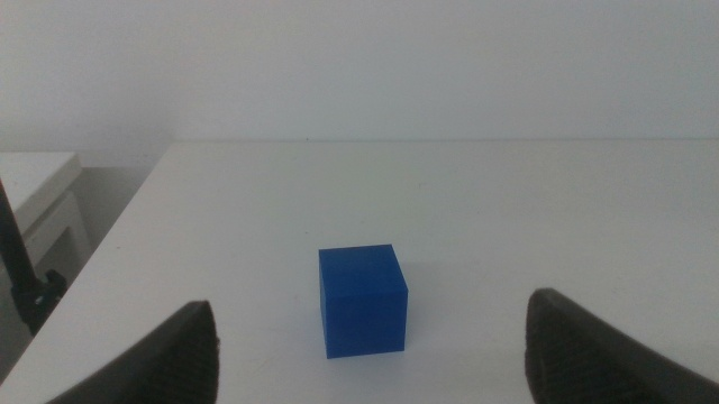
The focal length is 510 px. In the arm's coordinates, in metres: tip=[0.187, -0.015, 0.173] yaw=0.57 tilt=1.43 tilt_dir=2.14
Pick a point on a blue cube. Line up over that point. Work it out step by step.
Blue cube: pixel (362, 300)
Spot straight below the gripper: below the image
Error right in the image ≈ 0.000 m
Error up in the image ≈ 0.151 m
Image right, in the arm's axes = (cos(yaw), sin(yaw)) = (cos(0.57), sin(0.57)) = (0.842, 0.540)
Image up, in the arm's axes = (-sin(yaw), cos(yaw)) = (-0.540, 0.842)
Move = error right * image right + error up * image up = 0.000 * (0.842, 0.540) + 0.151 * (-0.540, 0.842) = (-0.082, 0.127) m
New position = tip + move = (0.187, -0.015) + (-0.082, 0.127) = (0.105, 0.112) m
Distance to move = sqrt((-0.082)^2 + 0.127^2) = 0.151 m
Lined up before the move (within 0.02 m)? 0.151 >= 0.02, so no
